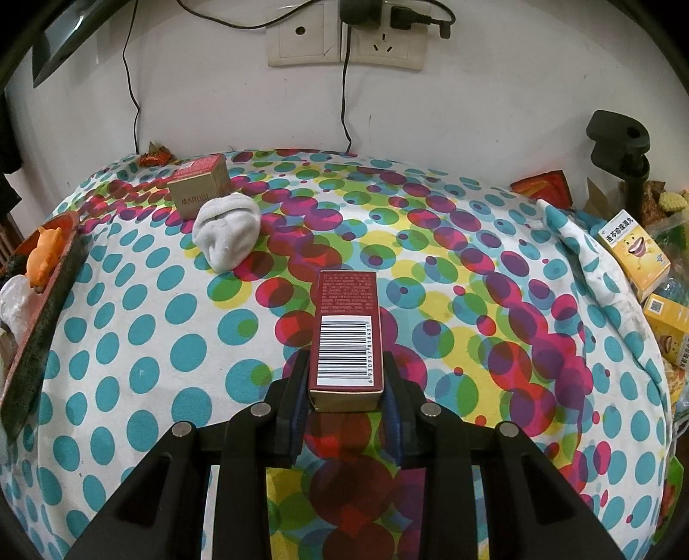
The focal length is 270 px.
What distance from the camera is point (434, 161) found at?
0.272 m

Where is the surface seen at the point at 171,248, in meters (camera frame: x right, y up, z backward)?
(-0.144, 0.037, -0.185)

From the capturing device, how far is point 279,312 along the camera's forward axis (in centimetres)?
14.9

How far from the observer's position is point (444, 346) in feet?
0.447

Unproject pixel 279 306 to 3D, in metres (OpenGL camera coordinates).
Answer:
(-0.038, -0.008, -0.151)

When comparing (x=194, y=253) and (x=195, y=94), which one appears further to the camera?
(x=195, y=94)

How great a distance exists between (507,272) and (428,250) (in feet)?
0.211

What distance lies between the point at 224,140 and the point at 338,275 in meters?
0.311

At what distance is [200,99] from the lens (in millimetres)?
249

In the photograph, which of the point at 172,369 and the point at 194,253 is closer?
the point at 172,369

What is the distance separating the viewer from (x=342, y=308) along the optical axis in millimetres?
116

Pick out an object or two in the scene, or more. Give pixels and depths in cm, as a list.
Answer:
- barcode (347, 334): 10.8 cm
- white balled sock (226, 237): 14.6 cm

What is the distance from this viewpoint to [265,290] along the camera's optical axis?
0.159m

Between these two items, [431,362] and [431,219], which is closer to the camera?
[431,362]

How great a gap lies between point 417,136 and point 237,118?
0.228m

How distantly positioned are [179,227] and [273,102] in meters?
0.186

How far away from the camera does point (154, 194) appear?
248 millimetres

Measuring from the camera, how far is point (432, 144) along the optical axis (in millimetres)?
257
